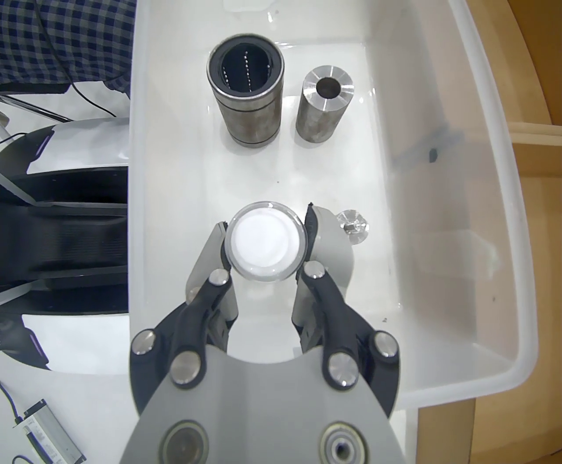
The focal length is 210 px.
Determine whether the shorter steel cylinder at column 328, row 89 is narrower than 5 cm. yes
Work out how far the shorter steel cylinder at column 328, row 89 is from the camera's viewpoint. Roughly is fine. The range from the camera to the shorter steel cylinder at column 328, row 89 is 6 in.
